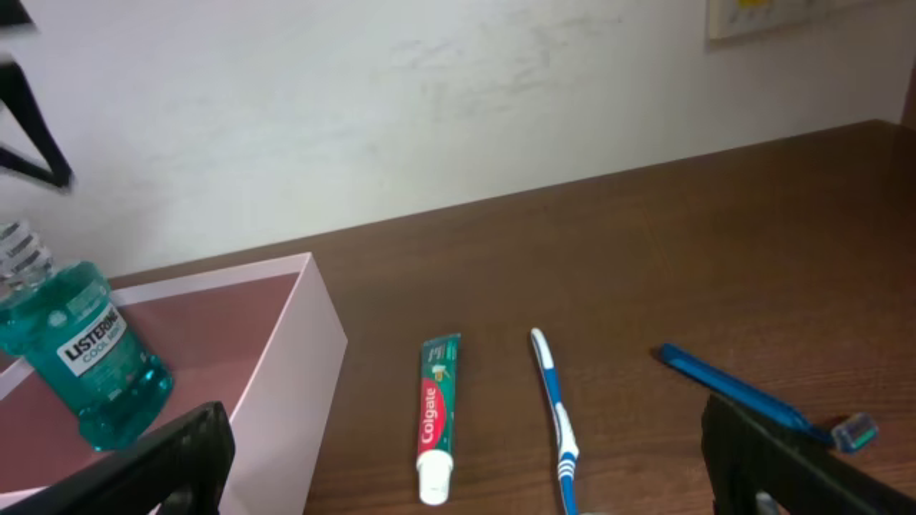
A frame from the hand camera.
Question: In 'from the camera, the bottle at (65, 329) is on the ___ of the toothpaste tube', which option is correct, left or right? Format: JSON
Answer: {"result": "left"}

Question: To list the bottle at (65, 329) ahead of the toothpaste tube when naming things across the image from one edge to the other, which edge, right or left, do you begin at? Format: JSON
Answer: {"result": "left"}

